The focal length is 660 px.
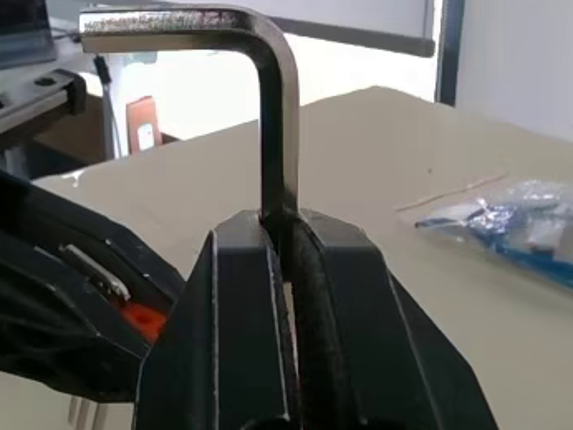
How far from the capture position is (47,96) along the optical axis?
163 mm

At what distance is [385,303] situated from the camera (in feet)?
0.238

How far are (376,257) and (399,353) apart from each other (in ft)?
0.047

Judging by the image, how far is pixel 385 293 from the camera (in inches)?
2.90

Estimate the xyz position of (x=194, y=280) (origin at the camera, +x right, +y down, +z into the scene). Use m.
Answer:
(-0.011, 0.008, 0.076)

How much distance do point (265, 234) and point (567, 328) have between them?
414 millimetres

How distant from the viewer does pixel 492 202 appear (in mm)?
587

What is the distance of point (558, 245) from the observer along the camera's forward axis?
521 mm

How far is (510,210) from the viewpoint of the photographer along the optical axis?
1.846ft

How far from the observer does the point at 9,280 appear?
118mm

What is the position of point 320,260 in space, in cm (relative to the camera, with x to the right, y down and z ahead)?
(0.4, 0.5, 7.8)

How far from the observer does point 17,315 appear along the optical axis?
11.3cm

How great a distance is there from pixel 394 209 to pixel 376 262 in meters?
0.527

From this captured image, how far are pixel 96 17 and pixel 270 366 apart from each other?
0.051 meters

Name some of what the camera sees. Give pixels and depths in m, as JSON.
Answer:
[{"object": "loose hex key", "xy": [267, 121], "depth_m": 0.092}]
